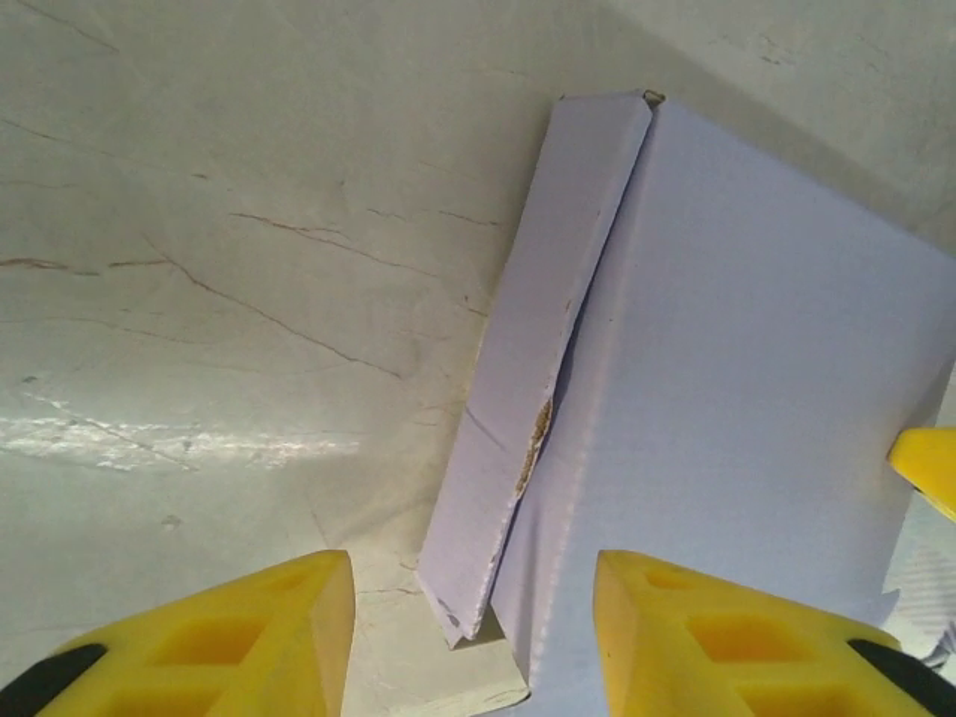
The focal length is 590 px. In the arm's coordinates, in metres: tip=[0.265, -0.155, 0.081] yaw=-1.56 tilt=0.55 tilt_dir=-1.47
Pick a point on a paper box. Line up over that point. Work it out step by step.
Paper box: at (765, 332)
Where the gripper would land: (332, 416)
Error right in the picture ≈ 0.103 m
Error up in the picture ≈ 0.015 m
Picture right, in the arm's axes = (cos(yaw), sin(yaw)) = (cos(-1.56), sin(-1.56)) = (0.011, -1.000)
Picture up, in the arm's axes = (-sin(yaw), cos(yaw)) = (1.000, 0.011)
Move = error right × picture right + error up × picture up = 0.103 × (0.011, -1.000) + 0.015 × (1.000, 0.011) = (0.016, -0.103) m
Target = tip + move = (0.265, -0.155) + (0.016, -0.103) = (0.281, -0.258) m
Length of the move = √(0.016² + (-0.103)²) = 0.104 m
Already lined up (within 0.02 m)? 0.104 ≥ 0.02, so no
